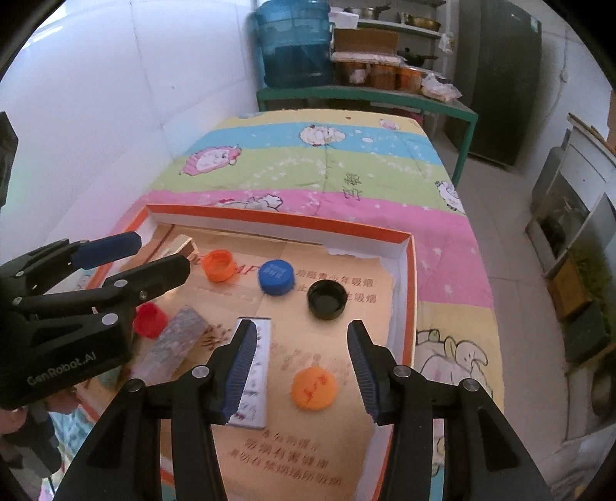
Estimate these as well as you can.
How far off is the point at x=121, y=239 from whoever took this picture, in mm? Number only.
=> 138
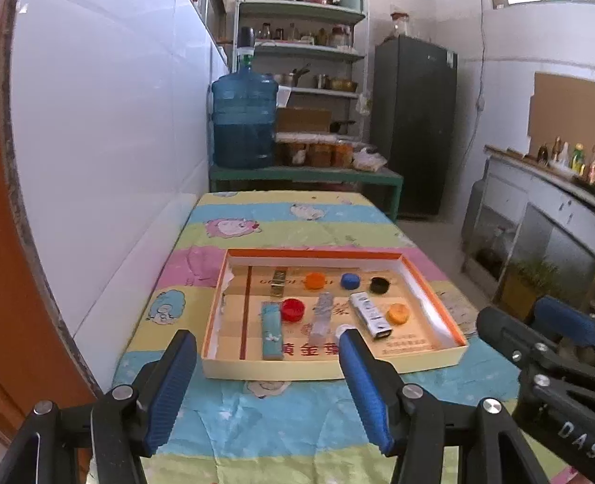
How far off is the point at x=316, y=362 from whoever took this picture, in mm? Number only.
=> 257
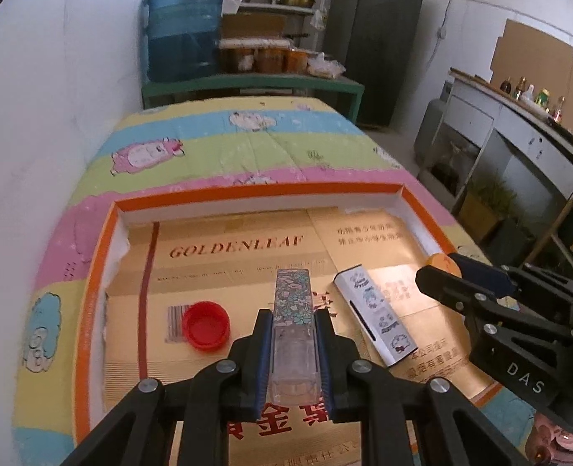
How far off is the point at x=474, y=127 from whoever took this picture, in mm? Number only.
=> 939
